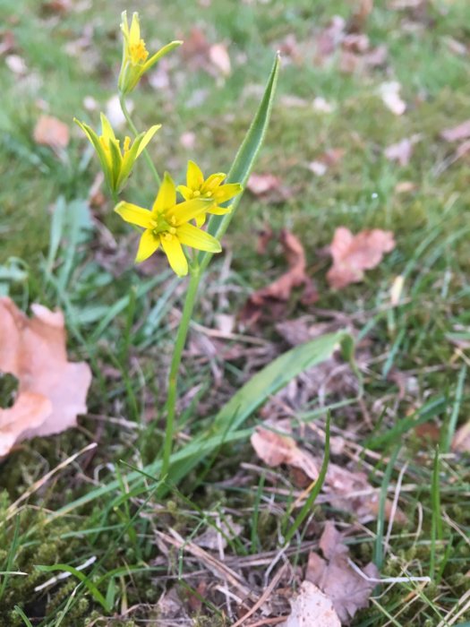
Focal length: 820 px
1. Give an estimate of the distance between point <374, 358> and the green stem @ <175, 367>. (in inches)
4.8 inches or so.
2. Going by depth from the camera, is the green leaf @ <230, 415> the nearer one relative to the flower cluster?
no
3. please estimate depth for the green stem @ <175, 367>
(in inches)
That's 10.2 inches.
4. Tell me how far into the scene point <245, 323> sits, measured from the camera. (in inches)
14.7 inches.
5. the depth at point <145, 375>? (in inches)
Roughly 13.5 inches from the viewpoint.
